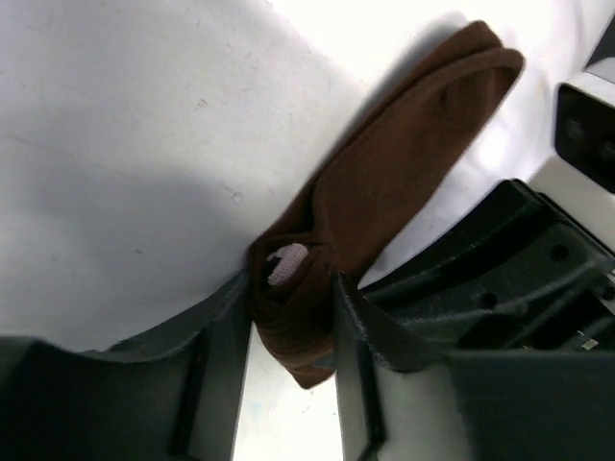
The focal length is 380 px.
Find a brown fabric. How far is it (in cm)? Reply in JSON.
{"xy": [387, 170], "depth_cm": 17.7}
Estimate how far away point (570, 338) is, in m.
0.160
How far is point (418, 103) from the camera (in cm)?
16.6
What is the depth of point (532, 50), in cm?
23.5
